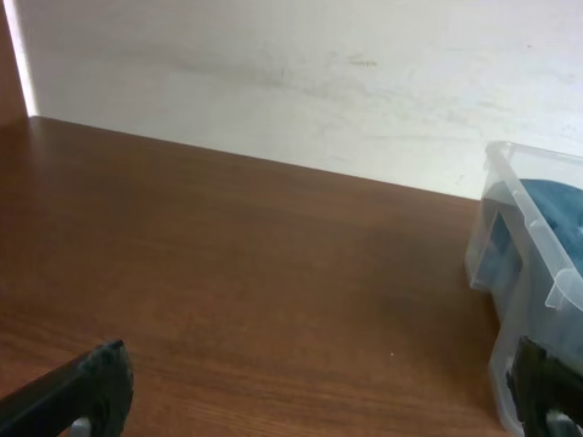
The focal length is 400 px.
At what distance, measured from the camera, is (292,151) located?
63.6 cm

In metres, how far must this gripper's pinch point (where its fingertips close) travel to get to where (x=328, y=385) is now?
0.217

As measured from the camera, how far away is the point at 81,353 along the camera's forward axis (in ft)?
0.982

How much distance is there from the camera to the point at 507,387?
275 mm

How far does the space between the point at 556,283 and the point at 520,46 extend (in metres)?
0.425

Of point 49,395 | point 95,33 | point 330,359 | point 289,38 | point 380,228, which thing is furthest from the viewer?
point 95,33

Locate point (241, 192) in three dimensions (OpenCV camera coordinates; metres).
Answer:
(-0.067, -0.035, 0.545)

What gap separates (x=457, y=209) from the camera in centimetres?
57.0

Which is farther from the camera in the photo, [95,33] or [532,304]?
[95,33]

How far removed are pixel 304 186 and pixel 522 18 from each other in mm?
364

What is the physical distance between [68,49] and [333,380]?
0.641 m

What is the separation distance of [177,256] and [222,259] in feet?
0.146

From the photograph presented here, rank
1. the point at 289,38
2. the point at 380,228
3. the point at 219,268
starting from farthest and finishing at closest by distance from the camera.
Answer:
1. the point at 289,38
2. the point at 380,228
3. the point at 219,268

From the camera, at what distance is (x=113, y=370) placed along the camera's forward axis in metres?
0.091

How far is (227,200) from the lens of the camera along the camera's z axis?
52.0 centimetres

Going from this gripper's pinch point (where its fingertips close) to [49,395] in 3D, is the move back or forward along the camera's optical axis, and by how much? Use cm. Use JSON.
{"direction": "back", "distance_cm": 2.3}

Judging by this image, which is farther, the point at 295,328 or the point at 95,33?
the point at 95,33

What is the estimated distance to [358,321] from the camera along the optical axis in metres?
0.352

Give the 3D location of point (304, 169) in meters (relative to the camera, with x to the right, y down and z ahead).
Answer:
(0.022, -0.079, 0.634)

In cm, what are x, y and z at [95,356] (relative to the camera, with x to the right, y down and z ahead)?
(-4.1, 2.9, 8.5)

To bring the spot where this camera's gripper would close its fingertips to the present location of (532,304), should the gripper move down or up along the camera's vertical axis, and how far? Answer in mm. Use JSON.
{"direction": "down", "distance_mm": 24}

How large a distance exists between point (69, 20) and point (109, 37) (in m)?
0.064

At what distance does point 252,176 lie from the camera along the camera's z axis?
1.937 ft

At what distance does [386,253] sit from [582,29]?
387mm

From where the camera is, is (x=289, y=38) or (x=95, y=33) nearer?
(x=289, y=38)

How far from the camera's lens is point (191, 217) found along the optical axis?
1.561 feet

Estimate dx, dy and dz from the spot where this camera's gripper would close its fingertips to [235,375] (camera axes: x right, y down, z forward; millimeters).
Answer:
(-48, 81, 198)
